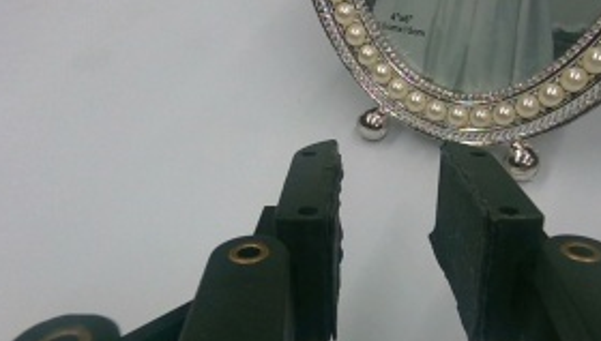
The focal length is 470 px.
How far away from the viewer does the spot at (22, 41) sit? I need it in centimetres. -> Maybe 28 centimetres.
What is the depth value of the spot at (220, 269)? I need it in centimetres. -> Roughly 7 centimetres.
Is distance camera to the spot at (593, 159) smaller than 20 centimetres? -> yes
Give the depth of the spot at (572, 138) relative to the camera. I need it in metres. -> Estimated at 0.16 metres.
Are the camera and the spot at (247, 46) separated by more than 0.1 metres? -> yes
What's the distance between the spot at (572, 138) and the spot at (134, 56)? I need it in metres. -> My estimate is 0.21 metres.
